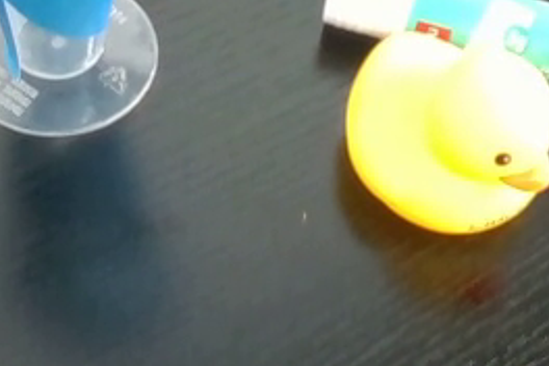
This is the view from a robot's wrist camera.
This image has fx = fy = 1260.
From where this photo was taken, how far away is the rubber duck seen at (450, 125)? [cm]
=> 28.9cm
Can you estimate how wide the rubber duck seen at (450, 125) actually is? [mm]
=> 50mm
